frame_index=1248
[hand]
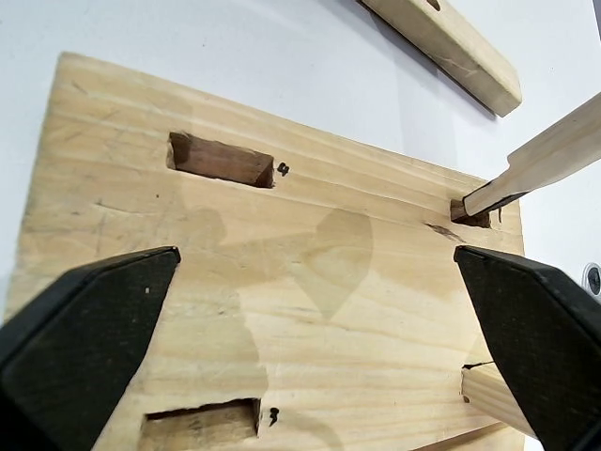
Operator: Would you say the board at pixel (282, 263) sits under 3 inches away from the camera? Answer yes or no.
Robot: no
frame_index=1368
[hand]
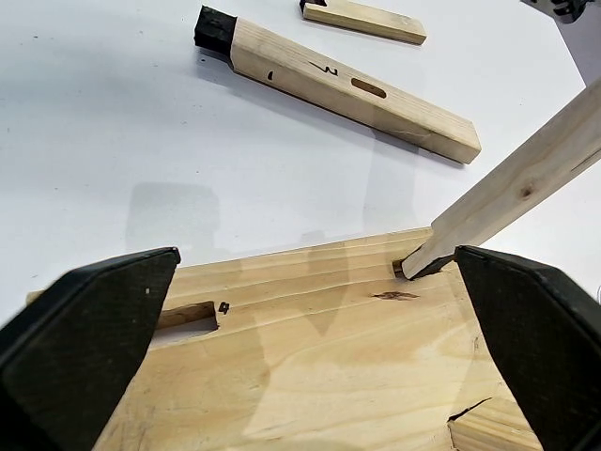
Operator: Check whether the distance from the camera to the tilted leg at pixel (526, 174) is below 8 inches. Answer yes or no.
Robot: yes
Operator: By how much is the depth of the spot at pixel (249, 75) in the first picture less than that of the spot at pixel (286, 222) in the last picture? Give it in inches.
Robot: 2.3 inches
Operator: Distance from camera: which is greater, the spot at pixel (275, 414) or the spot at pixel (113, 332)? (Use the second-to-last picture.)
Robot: the spot at pixel (275, 414)
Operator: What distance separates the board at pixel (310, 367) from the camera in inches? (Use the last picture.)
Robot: around 5.5 inches
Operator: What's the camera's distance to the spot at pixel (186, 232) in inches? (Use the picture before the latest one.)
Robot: around 4.0 inches
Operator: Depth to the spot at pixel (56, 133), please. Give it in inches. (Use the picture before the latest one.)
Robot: around 3.6 inches
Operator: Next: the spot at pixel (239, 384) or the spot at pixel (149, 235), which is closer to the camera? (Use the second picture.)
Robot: the spot at pixel (239, 384)
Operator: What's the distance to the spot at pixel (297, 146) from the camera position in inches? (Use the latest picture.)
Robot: around 8.6 inches
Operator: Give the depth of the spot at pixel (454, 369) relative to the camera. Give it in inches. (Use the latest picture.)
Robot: around 6.4 inches
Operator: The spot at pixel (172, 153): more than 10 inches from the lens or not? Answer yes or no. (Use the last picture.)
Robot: no
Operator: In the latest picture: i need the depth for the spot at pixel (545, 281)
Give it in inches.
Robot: around 2.4 inches
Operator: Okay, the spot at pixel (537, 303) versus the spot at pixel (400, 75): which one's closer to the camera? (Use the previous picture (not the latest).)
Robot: the spot at pixel (537, 303)
